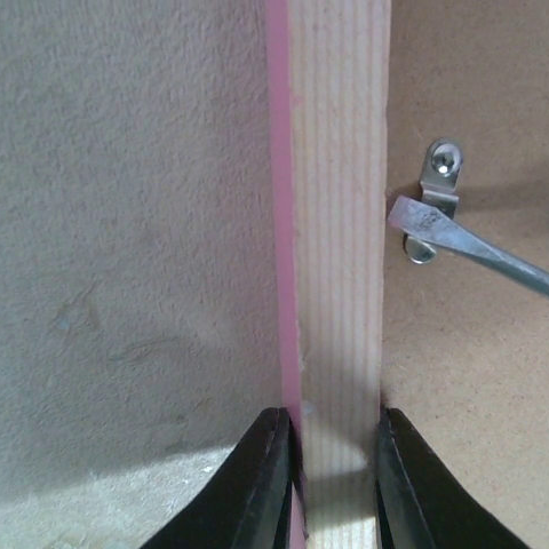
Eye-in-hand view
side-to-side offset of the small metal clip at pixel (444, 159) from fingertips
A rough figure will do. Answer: Around 2 cm to the right.
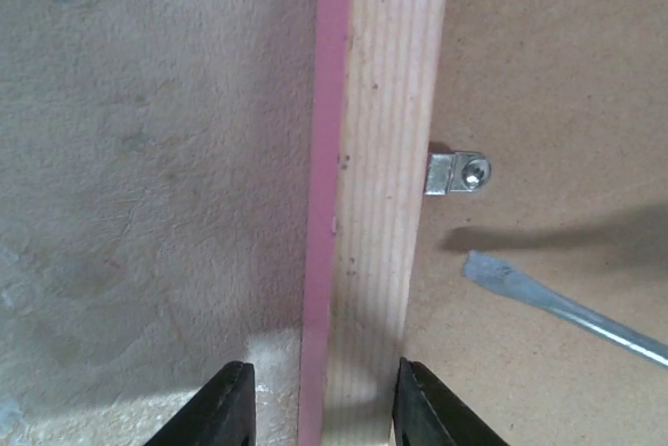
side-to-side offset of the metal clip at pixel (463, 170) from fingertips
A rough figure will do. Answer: Around 3 cm to the right.
